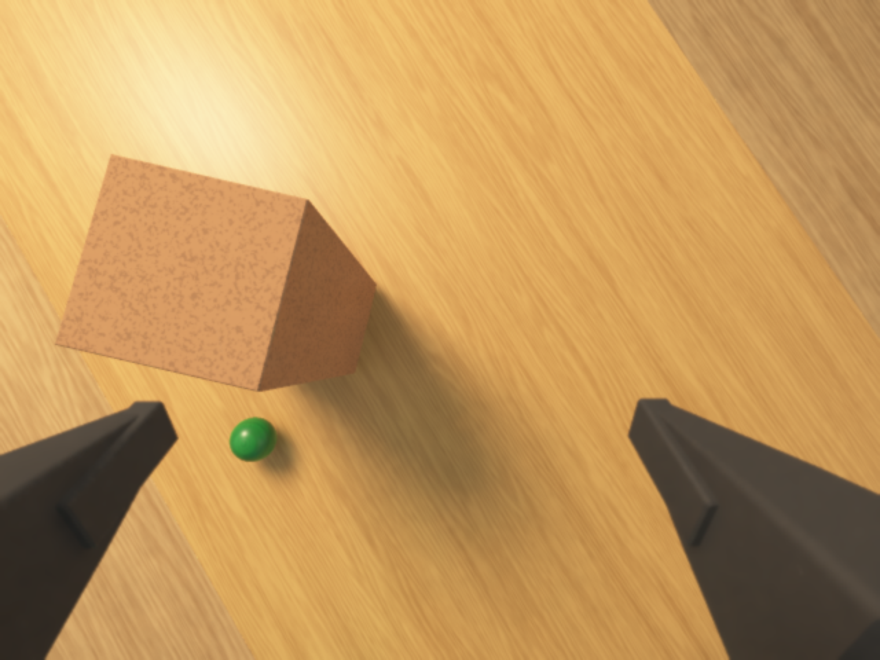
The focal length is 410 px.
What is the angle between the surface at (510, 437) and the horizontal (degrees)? 0 deg
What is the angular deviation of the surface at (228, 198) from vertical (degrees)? 90 deg
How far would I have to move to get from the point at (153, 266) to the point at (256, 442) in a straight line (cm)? 23.3 centimetres
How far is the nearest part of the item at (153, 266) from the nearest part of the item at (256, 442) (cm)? 6.2 centimetres
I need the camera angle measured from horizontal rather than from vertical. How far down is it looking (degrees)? 86 deg
